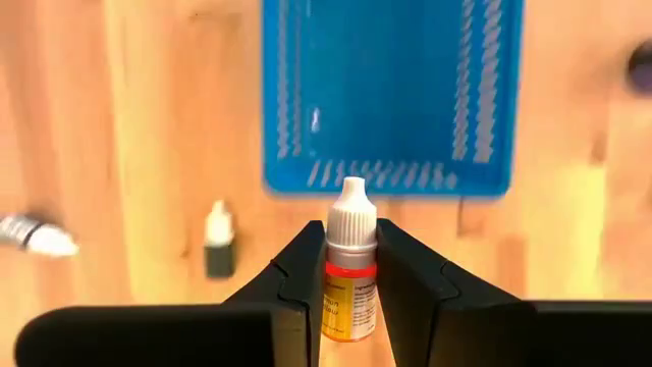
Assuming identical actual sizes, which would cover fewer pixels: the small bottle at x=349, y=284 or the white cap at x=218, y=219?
the white cap
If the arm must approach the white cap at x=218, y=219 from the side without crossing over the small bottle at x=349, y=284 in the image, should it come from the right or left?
left
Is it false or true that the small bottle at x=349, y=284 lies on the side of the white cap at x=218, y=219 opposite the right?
false
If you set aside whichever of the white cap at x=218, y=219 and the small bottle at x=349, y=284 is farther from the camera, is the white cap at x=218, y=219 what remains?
no
